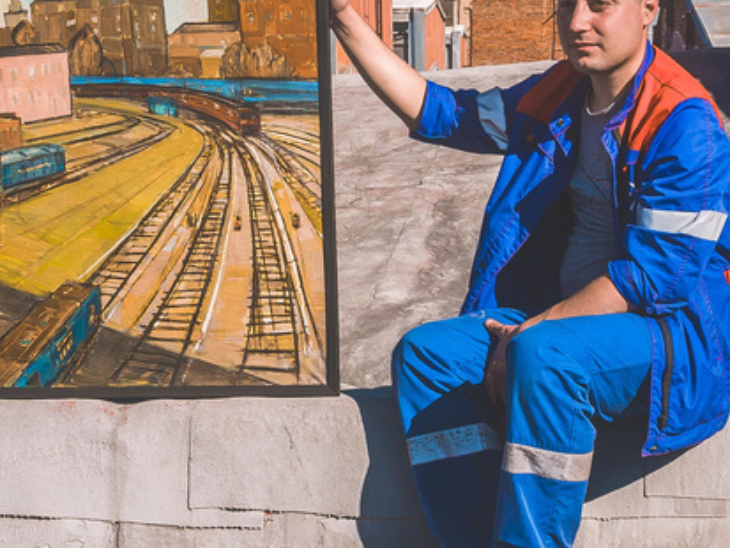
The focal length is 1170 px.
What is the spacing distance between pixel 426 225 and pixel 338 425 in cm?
445

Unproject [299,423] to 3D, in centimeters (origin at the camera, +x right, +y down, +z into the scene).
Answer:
(-17, 39, 308)

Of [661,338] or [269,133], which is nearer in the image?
[661,338]

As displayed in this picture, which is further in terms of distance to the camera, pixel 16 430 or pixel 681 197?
pixel 16 430

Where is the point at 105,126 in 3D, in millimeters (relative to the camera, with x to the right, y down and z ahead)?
(-711, -405, 3231)

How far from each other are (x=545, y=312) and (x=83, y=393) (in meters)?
1.29

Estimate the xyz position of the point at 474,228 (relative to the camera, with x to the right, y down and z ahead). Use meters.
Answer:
(0.69, -0.28, 7.29)

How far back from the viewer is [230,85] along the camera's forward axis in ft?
10.4

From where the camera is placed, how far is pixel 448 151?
8.85 metres

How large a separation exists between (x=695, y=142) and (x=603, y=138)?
28 centimetres

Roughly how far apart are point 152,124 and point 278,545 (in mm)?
1186

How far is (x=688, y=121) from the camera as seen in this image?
8.79 ft

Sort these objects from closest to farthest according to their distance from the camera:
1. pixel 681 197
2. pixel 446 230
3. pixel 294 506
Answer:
1. pixel 681 197
2. pixel 294 506
3. pixel 446 230

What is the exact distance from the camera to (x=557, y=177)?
118 inches

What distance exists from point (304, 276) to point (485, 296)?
0.49 m

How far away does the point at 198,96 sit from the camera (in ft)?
10.5

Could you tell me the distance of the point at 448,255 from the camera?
6.97 metres

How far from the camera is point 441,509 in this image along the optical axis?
113 inches

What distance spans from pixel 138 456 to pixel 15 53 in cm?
113

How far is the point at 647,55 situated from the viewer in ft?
9.51

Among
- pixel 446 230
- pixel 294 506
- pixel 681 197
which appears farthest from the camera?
pixel 446 230

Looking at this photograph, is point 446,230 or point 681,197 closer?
point 681,197

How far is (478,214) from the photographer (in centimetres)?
747
